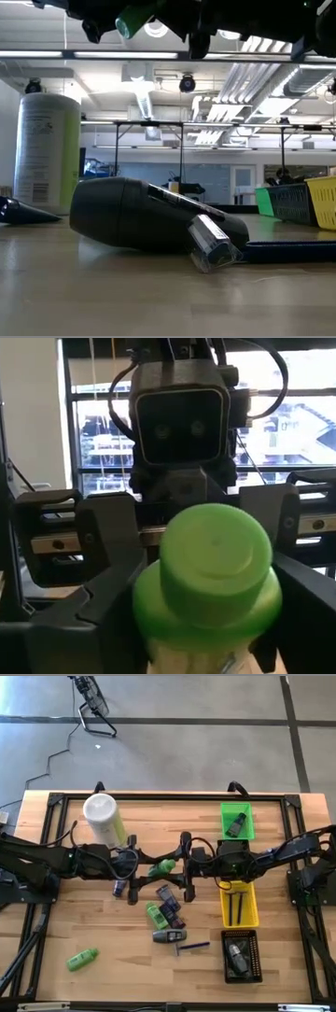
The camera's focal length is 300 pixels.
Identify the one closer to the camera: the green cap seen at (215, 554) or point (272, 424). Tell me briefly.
That's the green cap seen at (215, 554).
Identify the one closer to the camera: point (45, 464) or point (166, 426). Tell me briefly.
That's point (166, 426).
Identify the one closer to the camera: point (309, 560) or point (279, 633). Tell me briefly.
That's point (279, 633).
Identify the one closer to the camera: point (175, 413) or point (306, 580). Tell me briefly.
That's point (306, 580).
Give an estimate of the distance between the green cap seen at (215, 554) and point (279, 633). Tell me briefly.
Approximately 4.2 cm.
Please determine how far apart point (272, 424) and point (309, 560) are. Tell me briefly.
It comes to 348.7 cm.
